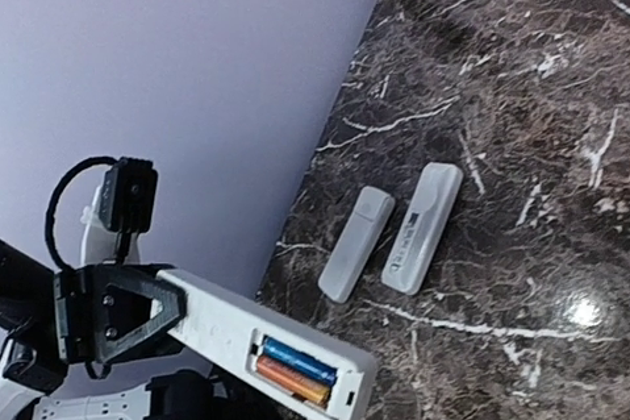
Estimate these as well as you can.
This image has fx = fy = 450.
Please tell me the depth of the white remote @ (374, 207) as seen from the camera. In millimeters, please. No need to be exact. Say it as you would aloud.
Four hundred eighty-nine millimetres

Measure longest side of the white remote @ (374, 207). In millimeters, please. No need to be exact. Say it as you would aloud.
One hundred thirty-two millimetres

